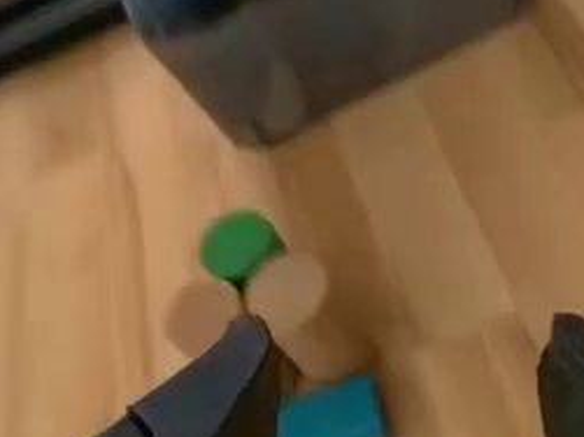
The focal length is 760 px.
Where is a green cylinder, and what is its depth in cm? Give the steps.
Pixel: (243, 242)
Edges: (210, 270), (266, 218)
Span in pixels = sqrt((266 - 210)**2 + (270 - 218)**2) = 76 px
Physical span ~ 3.0 cm
Distance from the camera = focal length * physical span / span in pixels = 760 * 3.0 / 76 = 30.0 cm
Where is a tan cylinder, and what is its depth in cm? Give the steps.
Pixel: (292, 291)
Edges: (269, 264), (339, 377)
Span in pixels = sqrt((339 - 269)**2 + (377 - 264)**2) = 133 px
Physical span ~ 5.3 cm
Distance from the camera = focal length * physical span / span in pixels = 760 * 5.3 / 133 = 30.3 cm
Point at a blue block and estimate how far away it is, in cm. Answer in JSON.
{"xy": [331, 426], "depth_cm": 27.7}
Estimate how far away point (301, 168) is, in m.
0.37
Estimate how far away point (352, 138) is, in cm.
37.1
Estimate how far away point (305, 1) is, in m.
0.33
